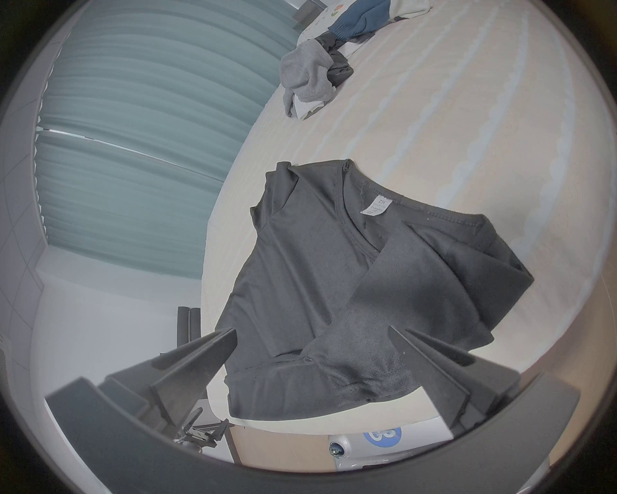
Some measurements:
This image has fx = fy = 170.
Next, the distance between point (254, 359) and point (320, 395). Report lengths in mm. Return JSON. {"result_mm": 184}
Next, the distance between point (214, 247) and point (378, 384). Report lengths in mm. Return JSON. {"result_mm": 930}
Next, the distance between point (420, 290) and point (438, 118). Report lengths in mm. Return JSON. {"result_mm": 187}
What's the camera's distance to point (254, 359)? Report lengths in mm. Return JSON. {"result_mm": 284}
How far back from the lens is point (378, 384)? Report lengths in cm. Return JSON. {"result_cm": 11.3}
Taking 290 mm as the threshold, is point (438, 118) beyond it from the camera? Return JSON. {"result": false}
